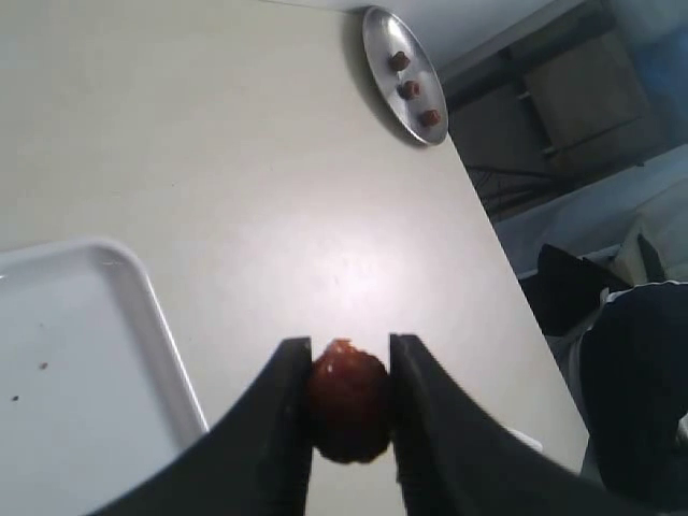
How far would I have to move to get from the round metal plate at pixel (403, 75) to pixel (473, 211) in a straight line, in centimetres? 21.7 centimetres
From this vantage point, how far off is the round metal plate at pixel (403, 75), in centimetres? 73.3 centimetres
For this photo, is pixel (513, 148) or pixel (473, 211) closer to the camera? pixel (473, 211)
